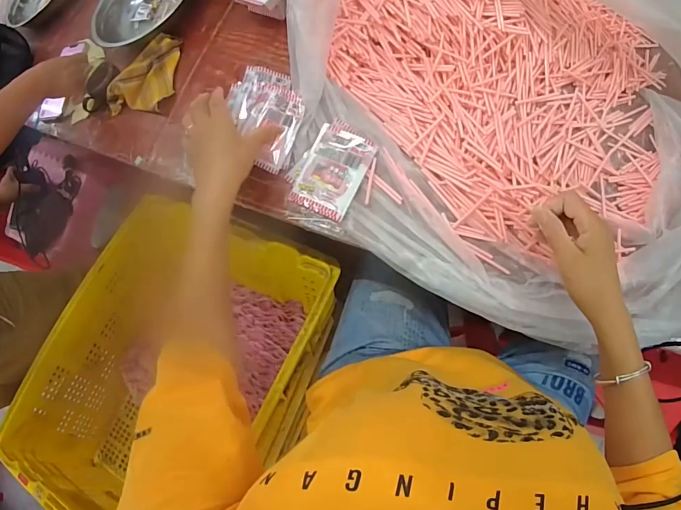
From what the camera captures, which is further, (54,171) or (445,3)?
(54,171)

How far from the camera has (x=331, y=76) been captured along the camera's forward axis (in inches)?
19.46

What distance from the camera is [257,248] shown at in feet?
2.264

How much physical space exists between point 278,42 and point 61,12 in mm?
575

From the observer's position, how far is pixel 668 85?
42.5 cm

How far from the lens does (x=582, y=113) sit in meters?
0.447

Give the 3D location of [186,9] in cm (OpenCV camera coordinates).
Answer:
(-26.3, -40.6, 59.2)

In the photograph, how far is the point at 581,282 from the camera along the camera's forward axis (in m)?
0.332

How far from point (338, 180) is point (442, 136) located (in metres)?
0.134

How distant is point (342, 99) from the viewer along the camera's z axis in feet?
1.637

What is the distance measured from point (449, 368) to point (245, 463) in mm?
253

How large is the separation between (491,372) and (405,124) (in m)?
0.301

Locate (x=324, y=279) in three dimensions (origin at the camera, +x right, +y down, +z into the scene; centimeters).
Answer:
(-2.5, 3.9, 65.8)

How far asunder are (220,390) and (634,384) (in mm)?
380

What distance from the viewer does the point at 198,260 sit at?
40.2 centimetres

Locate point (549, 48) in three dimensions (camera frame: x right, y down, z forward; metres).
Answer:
(0.268, -0.261, 0.448)

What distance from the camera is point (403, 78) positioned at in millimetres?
475

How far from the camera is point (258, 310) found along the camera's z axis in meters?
0.836

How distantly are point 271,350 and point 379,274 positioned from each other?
29.1 centimetres
